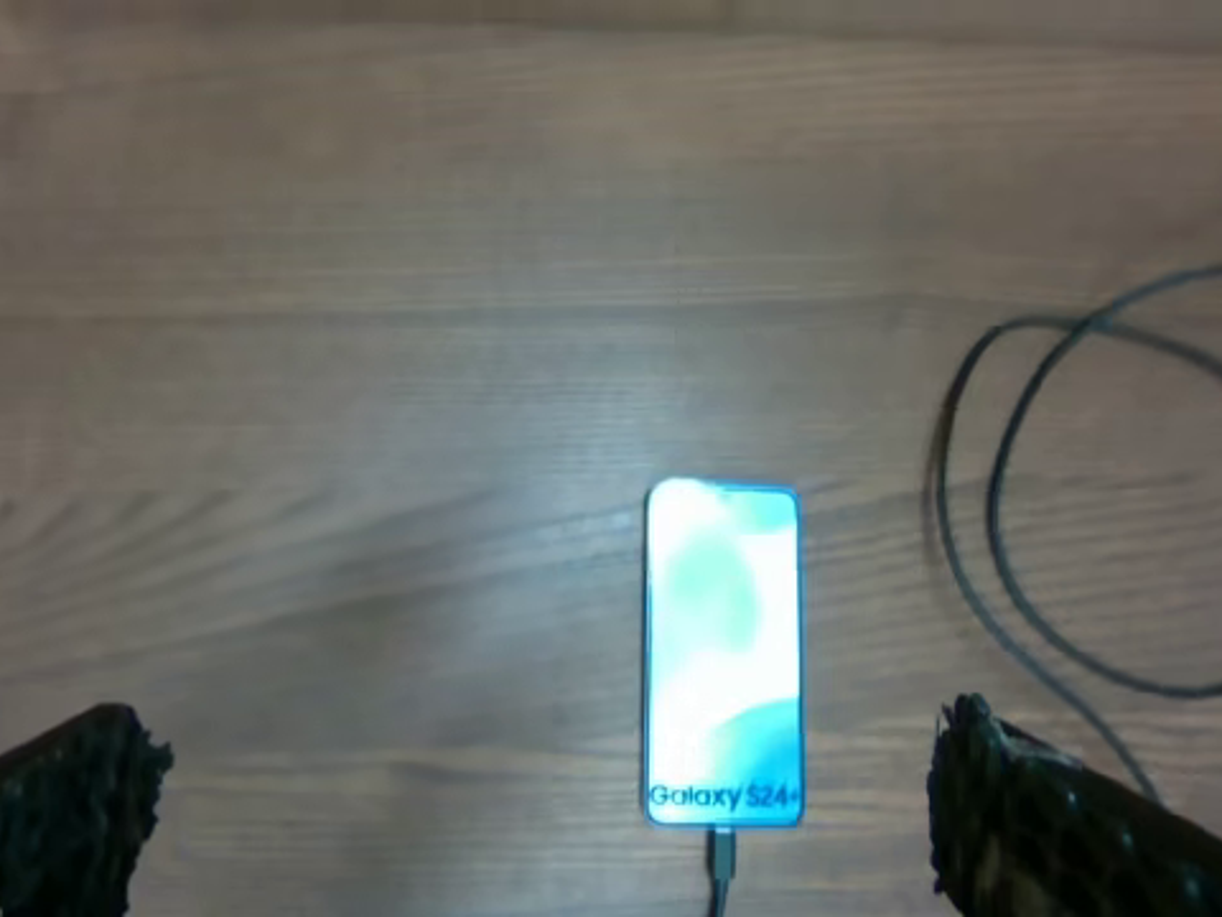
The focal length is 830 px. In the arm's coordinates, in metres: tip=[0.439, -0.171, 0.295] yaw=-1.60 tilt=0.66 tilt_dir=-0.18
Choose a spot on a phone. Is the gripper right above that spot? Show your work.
Phone: pixel (724, 673)
Going straight down, the gripper lands at: (475, 657)
Offset right in the picture ≈ 0.117 m
Offset up in the picture ≈ -0.007 m
Picture right, in the arm's axes = (cos(yaw), sin(yaw)) = (cos(-1.60), sin(-1.60)) = (-0.029, -1.000)
Picture up, in the arm's axes = (-sin(yaw), cos(yaw)) = (1.000, -0.029)
Move = offset right × picture right + offset up × picture up = 0.117 × (-0.029, -1.000) + (-0.007) × (1.000, -0.029) = (-0.010, -0.117) m
New position = tip + move = (0.439, -0.171) + (-0.010, -0.117) = (0.429, -0.288) m
Distance to move = √((-0.010)² + (-0.117)²) = 0.117 m
Lined up (within 0.02 m)? 0.117 ≥ 0.02, so no
